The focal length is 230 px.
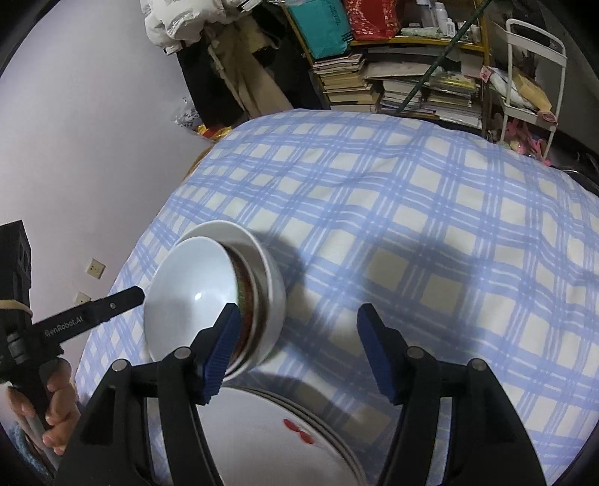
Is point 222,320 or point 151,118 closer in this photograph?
point 222,320

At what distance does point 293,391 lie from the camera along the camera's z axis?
0.160 m

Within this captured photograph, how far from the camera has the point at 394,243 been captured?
18.3 cm

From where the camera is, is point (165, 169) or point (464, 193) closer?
point (464, 193)

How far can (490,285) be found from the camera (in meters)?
0.133

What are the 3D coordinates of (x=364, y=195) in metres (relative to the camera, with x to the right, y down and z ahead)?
(0.064, -0.051, 0.215)

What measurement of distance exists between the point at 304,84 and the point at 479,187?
944 millimetres

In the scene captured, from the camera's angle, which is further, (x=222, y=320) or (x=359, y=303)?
(x=359, y=303)

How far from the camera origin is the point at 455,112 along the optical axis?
615 mm

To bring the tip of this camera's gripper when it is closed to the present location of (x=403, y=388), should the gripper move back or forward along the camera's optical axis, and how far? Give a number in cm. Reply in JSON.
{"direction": "back", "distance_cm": 7.0}

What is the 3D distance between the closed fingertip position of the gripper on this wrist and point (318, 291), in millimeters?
60

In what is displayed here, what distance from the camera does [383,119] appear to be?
0.278 meters

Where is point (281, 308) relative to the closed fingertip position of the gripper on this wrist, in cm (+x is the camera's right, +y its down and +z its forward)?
(-1.4, 0.7, 3.3)

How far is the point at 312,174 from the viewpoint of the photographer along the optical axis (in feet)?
0.870

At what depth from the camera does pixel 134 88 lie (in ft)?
2.201

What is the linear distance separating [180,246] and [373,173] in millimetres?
200

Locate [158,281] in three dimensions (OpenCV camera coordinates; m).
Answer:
(-0.128, 0.031, 0.181)

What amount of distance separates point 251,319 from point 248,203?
6.90 inches

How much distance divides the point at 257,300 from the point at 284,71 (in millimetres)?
1032

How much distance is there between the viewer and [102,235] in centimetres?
82.8

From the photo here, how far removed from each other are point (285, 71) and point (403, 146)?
34.65 inches

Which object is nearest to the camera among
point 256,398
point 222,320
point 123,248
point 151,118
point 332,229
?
point 222,320

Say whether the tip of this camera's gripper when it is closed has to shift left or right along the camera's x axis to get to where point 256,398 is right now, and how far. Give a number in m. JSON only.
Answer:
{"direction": "left", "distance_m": 0.030}

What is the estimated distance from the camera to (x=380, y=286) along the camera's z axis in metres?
0.172

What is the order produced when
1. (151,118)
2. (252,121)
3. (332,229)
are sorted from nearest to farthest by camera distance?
(332,229) → (252,121) → (151,118)

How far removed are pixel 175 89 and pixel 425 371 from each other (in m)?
1.297

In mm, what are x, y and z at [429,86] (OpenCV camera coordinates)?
(471, -582, 581)
